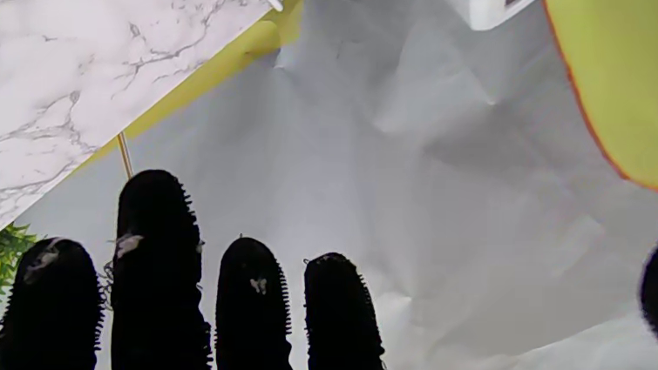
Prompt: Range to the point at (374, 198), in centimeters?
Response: 73.8

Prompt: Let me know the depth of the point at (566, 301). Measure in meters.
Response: 0.644

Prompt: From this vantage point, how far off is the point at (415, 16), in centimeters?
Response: 75.8

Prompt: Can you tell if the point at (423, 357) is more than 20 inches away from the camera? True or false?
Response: true

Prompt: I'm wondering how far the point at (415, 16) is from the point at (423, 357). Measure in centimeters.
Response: 51.1

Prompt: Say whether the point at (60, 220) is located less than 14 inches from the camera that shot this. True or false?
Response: false

